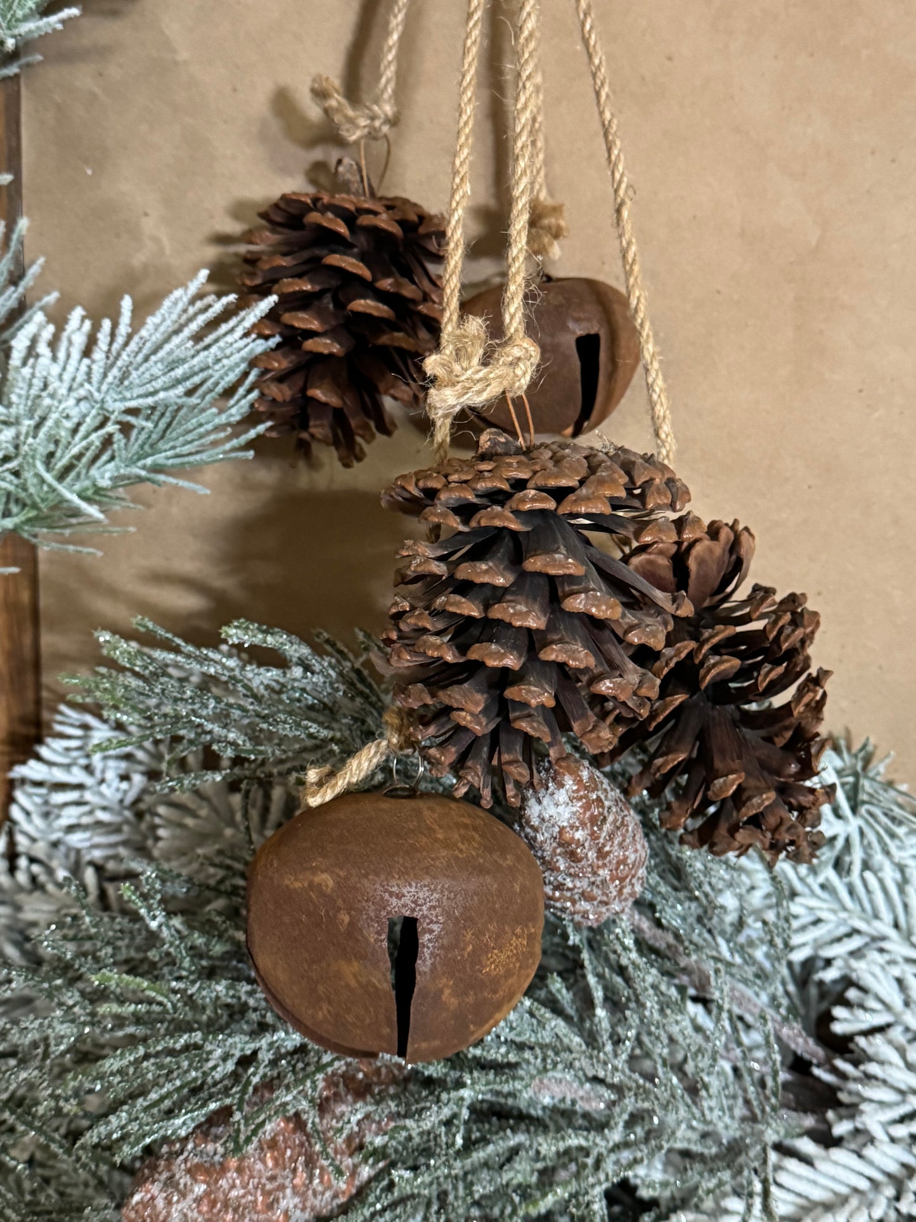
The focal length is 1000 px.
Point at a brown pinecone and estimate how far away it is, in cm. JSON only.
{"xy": [528, 605], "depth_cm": 20.5}
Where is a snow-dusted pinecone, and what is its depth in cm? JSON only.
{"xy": [584, 842], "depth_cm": 23.1}
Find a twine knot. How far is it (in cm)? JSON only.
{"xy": [475, 371], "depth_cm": 22.7}
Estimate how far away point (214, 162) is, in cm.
31.0
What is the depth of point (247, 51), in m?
0.30
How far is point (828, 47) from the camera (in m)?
0.29
